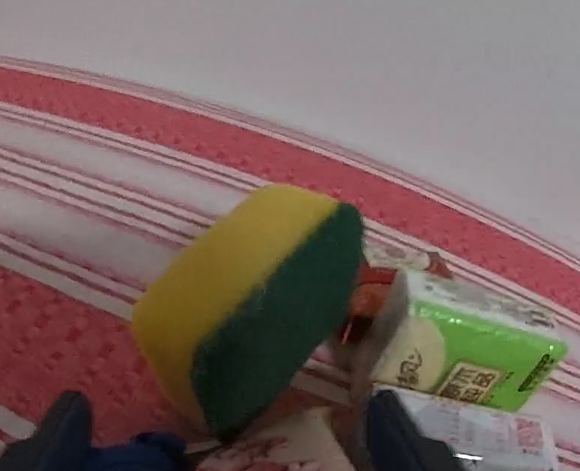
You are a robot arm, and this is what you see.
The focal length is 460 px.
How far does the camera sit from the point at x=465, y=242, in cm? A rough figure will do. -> 26 cm.
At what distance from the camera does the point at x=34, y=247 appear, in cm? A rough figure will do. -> The camera is 17 cm from the point at x=34, y=247.
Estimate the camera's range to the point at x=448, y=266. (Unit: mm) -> Depth: 233 mm.
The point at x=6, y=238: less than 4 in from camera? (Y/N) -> N.
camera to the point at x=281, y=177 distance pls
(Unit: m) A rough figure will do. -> Maybe 0.25 m.
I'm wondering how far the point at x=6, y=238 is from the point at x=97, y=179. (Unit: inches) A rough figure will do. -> About 2 in.
